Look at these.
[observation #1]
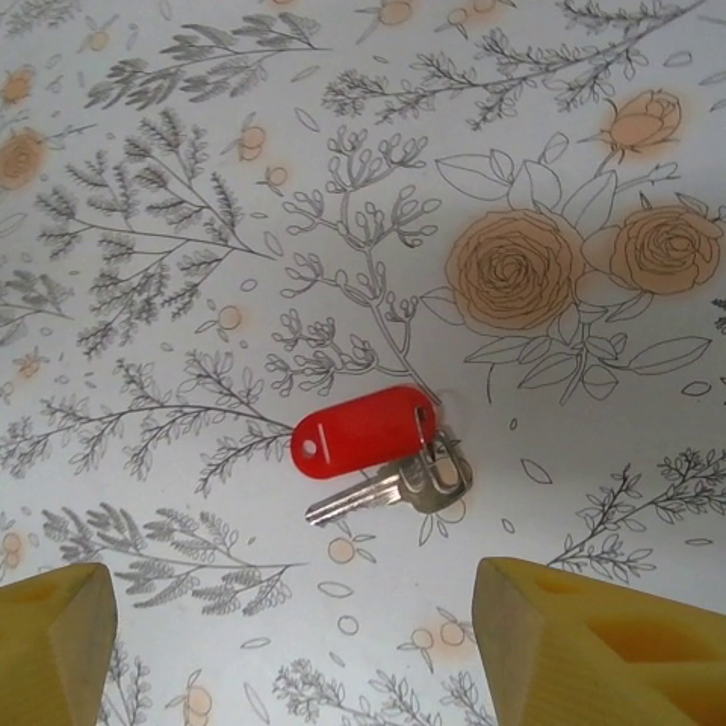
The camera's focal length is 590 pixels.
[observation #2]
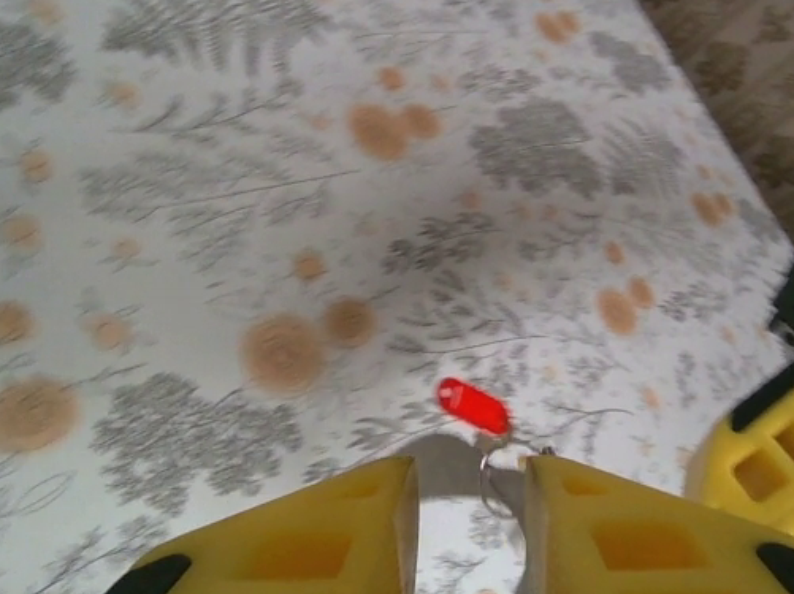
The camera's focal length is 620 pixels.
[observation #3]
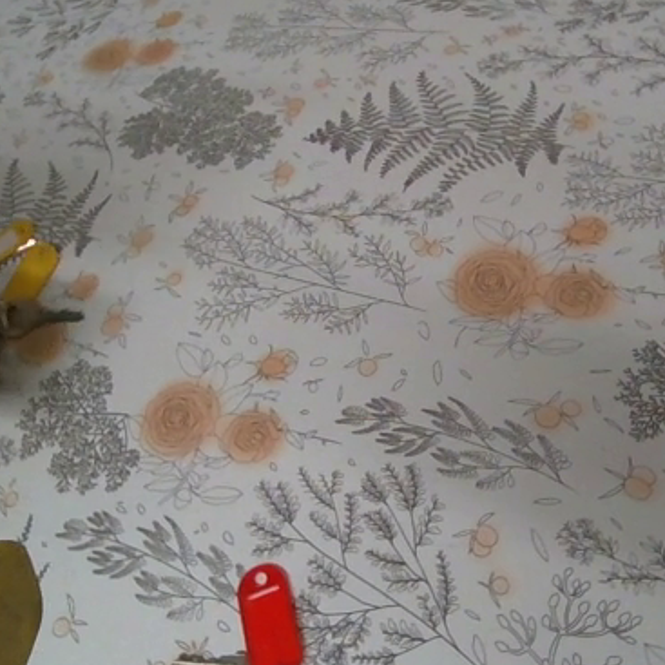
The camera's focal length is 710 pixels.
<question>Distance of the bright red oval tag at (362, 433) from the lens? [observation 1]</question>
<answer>The depth is 186 millimetres.</answer>
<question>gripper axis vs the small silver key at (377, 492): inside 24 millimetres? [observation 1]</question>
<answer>No.</answer>
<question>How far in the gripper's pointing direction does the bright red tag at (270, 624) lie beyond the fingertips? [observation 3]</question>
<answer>About 137 millimetres along the axis.</answer>
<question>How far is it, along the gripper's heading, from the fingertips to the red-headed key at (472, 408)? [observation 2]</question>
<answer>About 210 millimetres.</answer>
